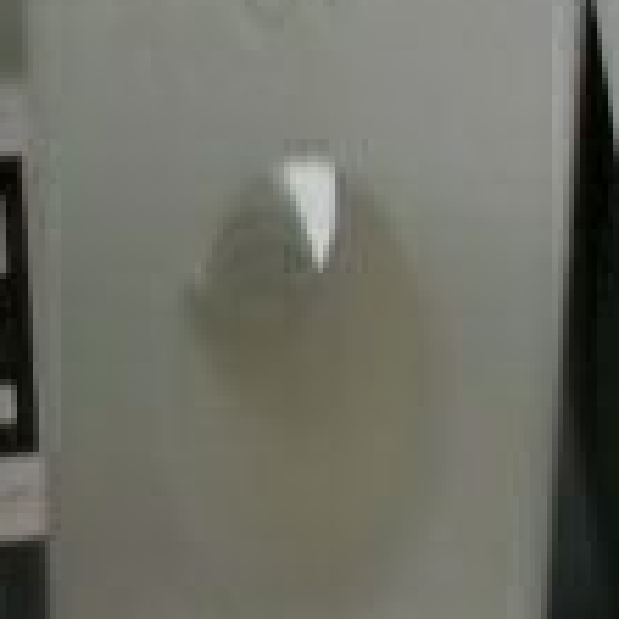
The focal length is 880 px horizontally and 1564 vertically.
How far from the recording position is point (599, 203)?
0.21 meters

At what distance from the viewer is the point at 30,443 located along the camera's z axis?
0.10 m

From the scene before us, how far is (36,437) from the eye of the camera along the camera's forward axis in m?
0.10

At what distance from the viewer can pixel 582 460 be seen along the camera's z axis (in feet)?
0.75

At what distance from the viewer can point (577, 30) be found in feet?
0.68

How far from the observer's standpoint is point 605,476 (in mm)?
230

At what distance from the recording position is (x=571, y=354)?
0.22m

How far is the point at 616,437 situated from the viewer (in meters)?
0.23

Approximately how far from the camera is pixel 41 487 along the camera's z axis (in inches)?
3.90
